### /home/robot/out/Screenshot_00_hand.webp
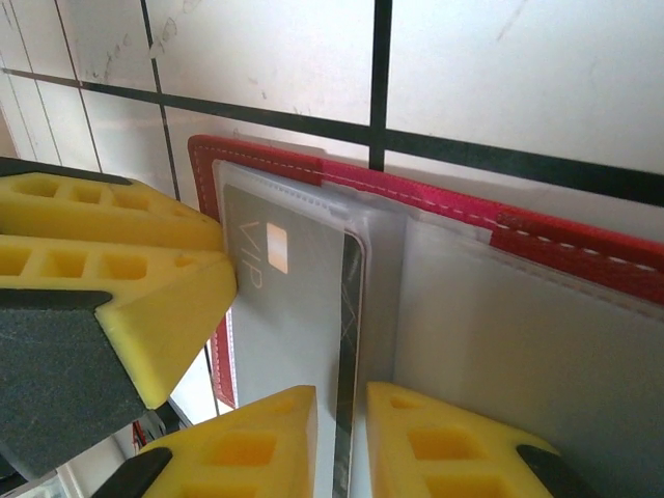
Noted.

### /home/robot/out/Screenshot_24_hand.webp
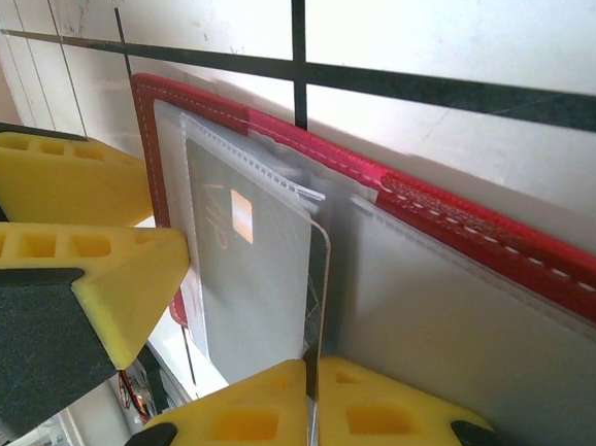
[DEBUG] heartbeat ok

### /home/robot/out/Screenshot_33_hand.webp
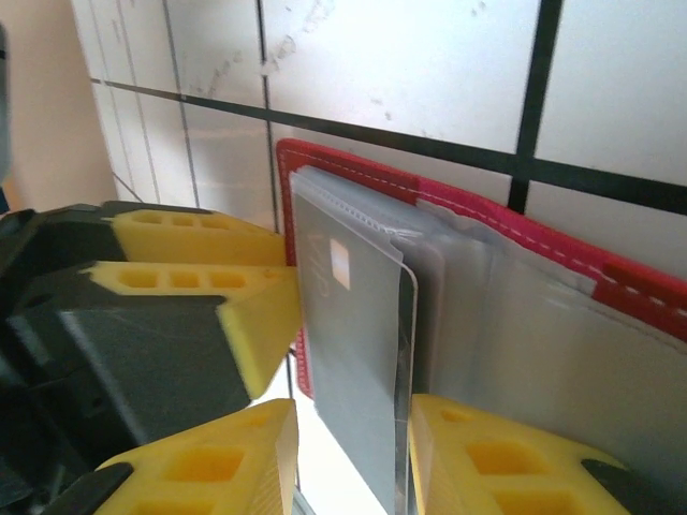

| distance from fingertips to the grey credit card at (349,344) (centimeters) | 2.5 |
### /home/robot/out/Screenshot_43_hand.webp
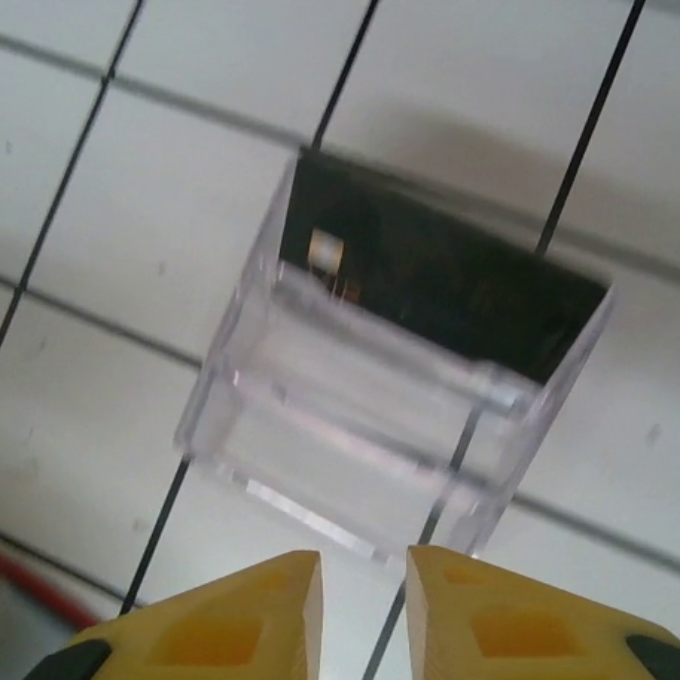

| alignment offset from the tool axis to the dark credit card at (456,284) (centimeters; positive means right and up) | 2.8, 1.6 |
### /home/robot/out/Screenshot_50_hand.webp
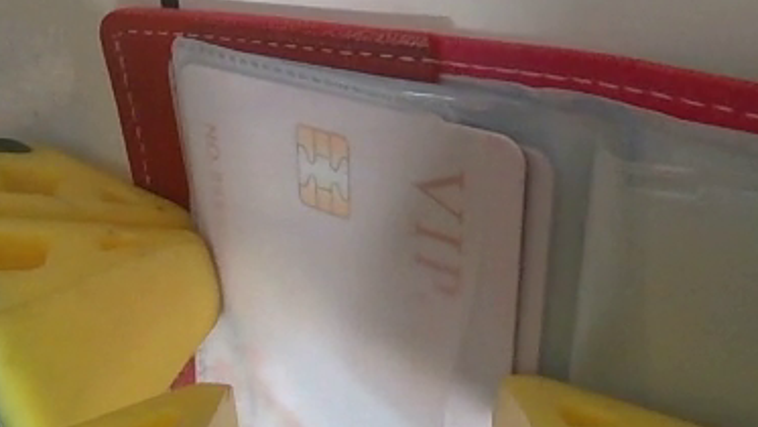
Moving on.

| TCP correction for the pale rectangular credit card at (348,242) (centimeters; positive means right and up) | -0.2, 1.3 |
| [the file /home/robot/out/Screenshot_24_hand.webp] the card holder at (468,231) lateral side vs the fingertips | right |
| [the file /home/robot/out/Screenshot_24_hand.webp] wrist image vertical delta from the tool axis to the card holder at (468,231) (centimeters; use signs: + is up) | 4.6 |
